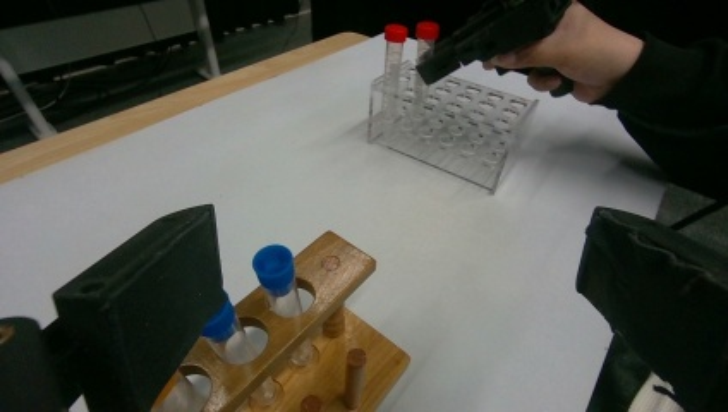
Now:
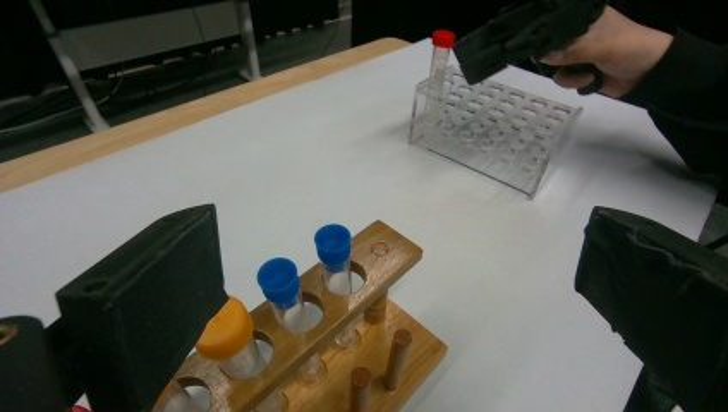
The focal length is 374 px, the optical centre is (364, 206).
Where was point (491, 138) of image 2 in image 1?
[451, 133]
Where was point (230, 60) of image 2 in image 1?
[187, 59]
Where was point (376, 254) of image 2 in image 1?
[327, 269]
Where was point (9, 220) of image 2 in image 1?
out of view
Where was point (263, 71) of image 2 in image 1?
[223, 69]
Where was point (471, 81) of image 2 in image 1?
[426, 81]
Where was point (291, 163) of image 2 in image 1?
[245, 169]
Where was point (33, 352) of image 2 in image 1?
on the gripper
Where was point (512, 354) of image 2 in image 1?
[477, 358]
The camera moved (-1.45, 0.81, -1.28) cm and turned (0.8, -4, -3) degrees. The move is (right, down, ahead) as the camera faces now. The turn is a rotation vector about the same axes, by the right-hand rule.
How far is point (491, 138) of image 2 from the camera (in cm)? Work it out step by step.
In image 1: (451, 133)
Lens distortion: small
Without the rotation = (451, 133) rotated by (-0.8, 4, 3) degrees = (482, 142)
Shift in x = 482 - 491 = -9 px, too small to triangulate
Estimated depth: about 37.7 cm
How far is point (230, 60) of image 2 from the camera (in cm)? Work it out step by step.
In image 1: (187, 59)
Lens distortion: small
Without the rotation = (187, 59) rotated by (-0.8, 4, 3) degrees = (226, 61)
Shift in x = 226 - 230 = -4 px, too small to triangulate
Estimated depth: about 210.5 cm
